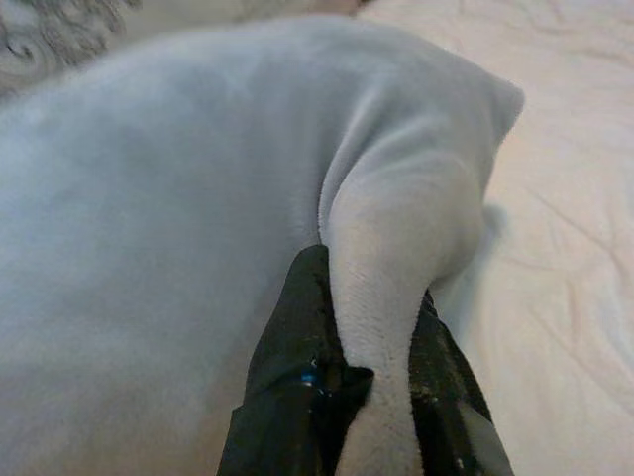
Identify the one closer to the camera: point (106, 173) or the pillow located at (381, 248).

The pillow located at (381, 248)

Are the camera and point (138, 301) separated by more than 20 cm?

No

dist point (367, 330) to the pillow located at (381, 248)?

Roughly 1.6 cm

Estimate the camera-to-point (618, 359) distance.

Roughly 25.2 cm

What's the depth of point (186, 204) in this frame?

Roughly 10.3 cm

